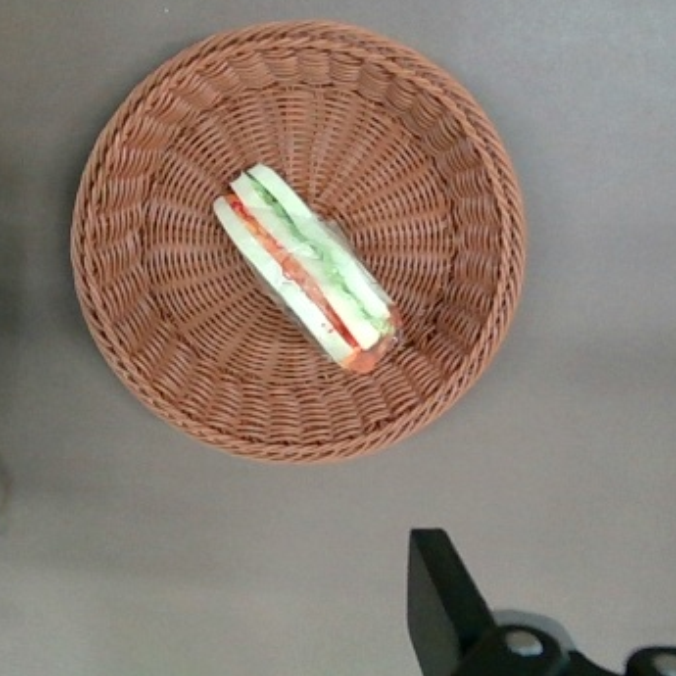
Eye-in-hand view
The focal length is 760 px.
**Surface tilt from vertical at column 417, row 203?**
85 deg.

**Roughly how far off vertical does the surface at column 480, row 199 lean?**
28 deg.

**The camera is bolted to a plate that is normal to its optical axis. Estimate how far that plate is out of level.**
19 deg.

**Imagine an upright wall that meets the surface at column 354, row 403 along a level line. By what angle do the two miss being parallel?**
40 deg.

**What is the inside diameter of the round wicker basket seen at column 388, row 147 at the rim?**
28 cm.

